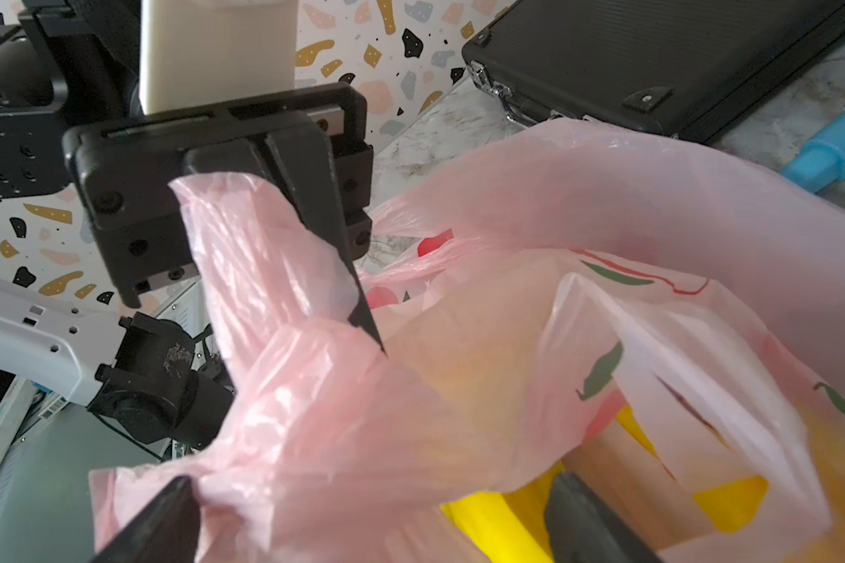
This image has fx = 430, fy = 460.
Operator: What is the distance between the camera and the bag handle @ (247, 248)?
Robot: 107 mm
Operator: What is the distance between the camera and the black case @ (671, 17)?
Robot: 372 mm
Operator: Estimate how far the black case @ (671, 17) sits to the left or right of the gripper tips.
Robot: 251 mm right
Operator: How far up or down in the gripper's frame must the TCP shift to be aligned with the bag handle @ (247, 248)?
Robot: 40 mm up
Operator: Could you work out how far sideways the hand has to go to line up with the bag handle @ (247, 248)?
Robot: 32 mm left
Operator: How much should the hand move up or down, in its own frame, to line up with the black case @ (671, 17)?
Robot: 87 mm up
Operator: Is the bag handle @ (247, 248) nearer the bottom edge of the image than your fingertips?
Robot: no
